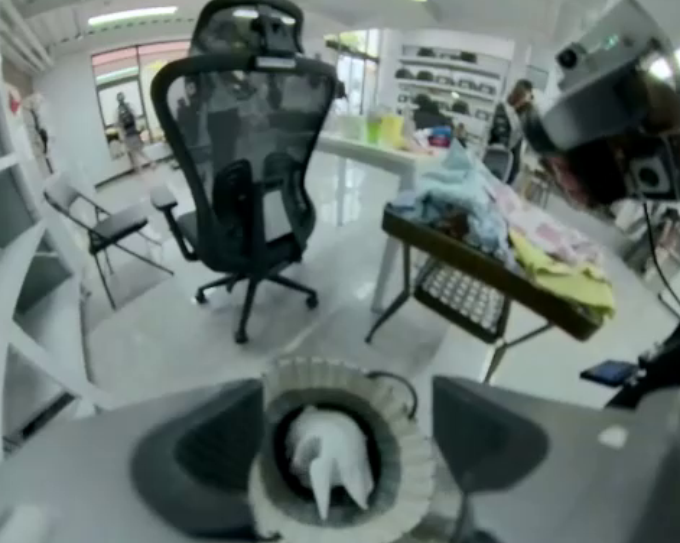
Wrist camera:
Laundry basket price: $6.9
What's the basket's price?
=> $6.9
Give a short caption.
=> Gripper over a ribbed round container
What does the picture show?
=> A wide-angle gripper view of a bright room with a black mesh chair, a stand piled with colourful cloths, and a white object inside a round ribbed container between the jaws.
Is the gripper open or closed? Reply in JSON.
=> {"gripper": "open"}
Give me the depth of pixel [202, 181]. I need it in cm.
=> Close to 51.1 cm.
